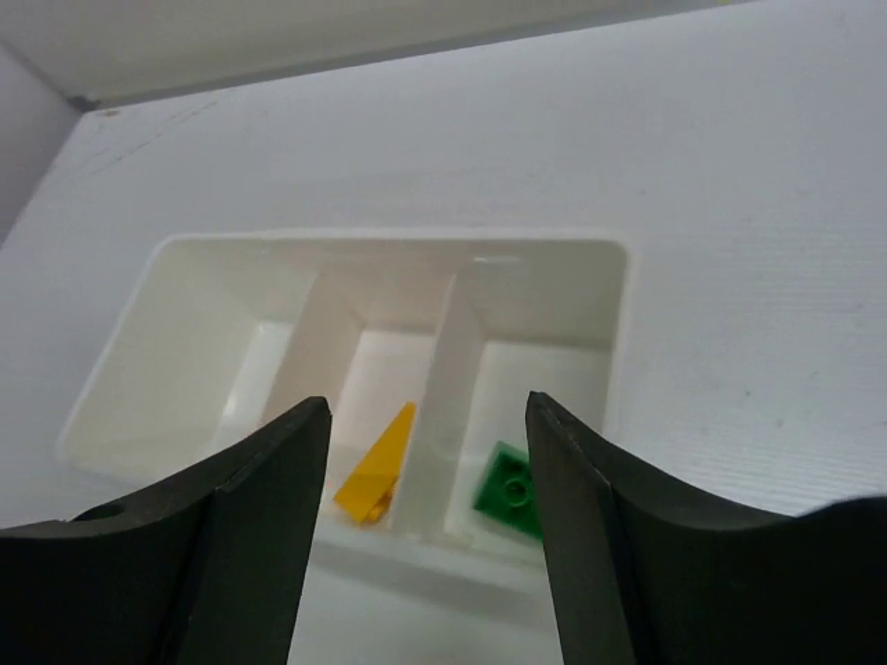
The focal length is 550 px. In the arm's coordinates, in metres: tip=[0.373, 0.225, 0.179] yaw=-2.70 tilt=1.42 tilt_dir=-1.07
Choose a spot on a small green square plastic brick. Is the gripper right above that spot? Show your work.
Small green square plastic brick: pixel (506, 499)
Going straight down, the gripper lands at: (544, 522)
Offset right in the picture ~ -0.010 m
Offset up in the picture ~ 0.005 m
Picture right, in the arm's axes = (cos(yaw), sin(yaw)) = (cos(-2.70), sin(-2.70)) = (-0.904, -0.427)
Picture up, in the arm's axes = (-sin(yaw), cos(yaw)) = (0.427, -0.904)
Move = offset right * picture right + offset up * picture up = -0.010 * (-0.904, -0.427) + 0.005 * (0.427, -0.904) = (0.011, 0.000) m
Target = tip + move = (0.373, 0.225) + (0.011, 0.000) = (0.384, 0.225) m
Distance to move = sqrt(0.011**2 + 0.000**2) = 0.011 m
Lined up (within 0.02 m)? 0.011 < 0.02, so yes
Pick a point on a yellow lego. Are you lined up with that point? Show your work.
Yellow lego: pixel (365, 495)
Going straight down, the gripper lands at: (544, 522)
Offset right in the picture ~ -0.082 m
Offset up in the picture ~ 0.012 m
Picture right, in the arm's axes = (cos(yaw), sin(yaw)) = (cos(-2.70), sin(-2.70)) = (-0.904, -0.427)
Picture up, in the arm's axes = (-sin(yaw), cos(yaw)) = (0.427, -0.904)
Move = offset right * picture right + offset up * picture up = -0.082 * (-0.904, -0.427) + 0.012 * (0.427, -0.904) = (0.079, 0.024) m
Target = tip + move = (0.373, 0.225) + (0.079, 0.024) = (0.452, 0.249) m
Distance to move = sqrt(0.079**2 + 0.024**2) = 0.083 m
Lined up (within 0.02 m)? 0.083 >= 0.02, so no
